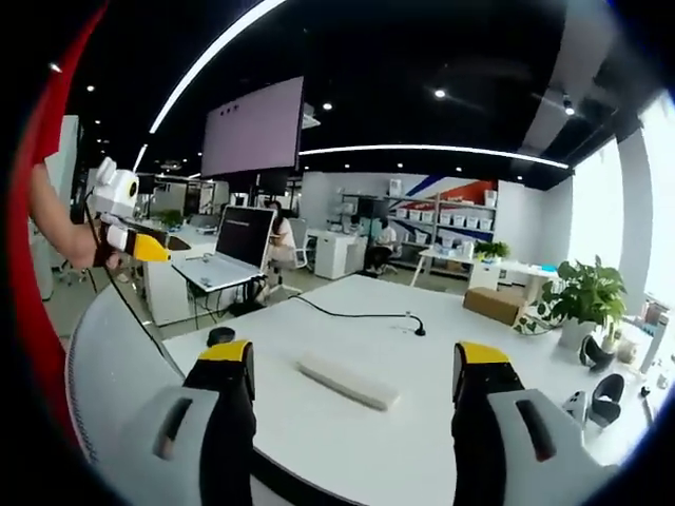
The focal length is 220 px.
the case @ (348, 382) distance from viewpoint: 43 centimetres
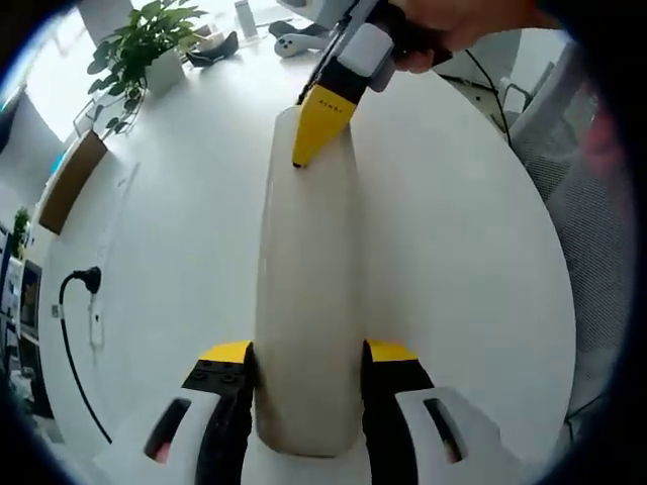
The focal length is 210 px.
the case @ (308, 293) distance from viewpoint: 9 centimetres
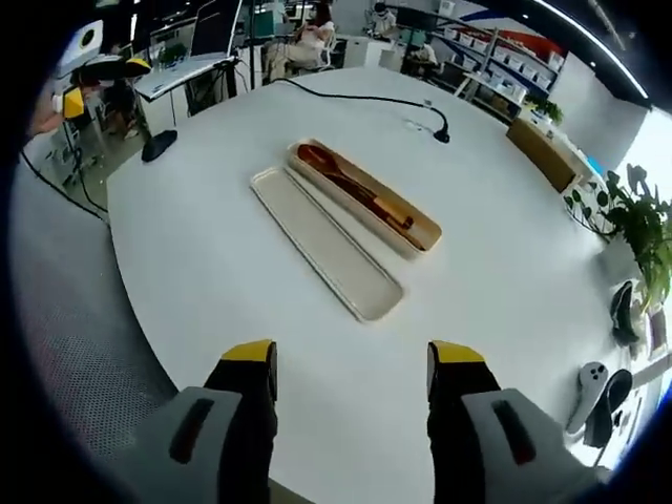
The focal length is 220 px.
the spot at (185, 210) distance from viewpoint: 24 centimetres
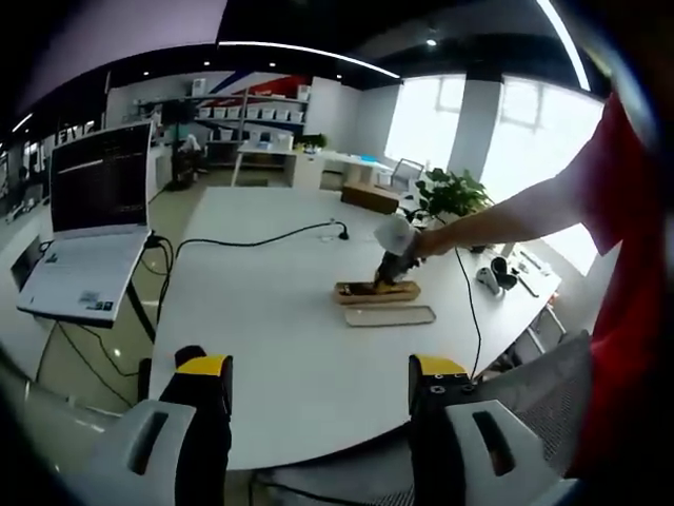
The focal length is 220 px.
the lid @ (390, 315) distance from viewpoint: 49 centimetres
